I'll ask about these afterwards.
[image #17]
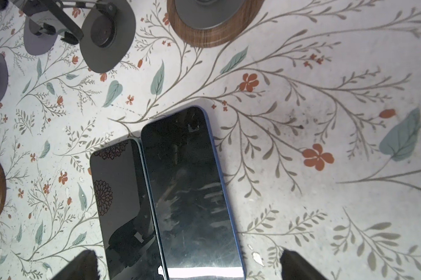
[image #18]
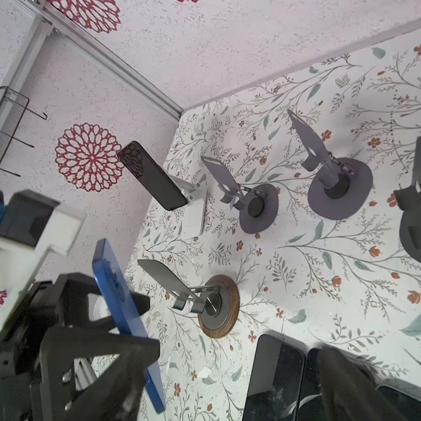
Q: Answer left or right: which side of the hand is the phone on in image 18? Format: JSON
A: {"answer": "left"}
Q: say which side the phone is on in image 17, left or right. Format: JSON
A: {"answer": "left"}
